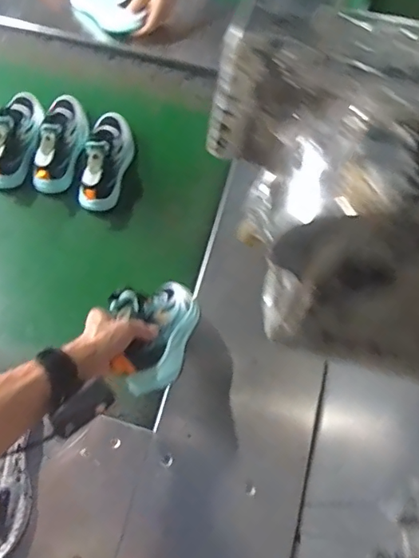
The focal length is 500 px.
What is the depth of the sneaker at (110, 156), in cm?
96.4
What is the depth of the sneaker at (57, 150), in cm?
98.6
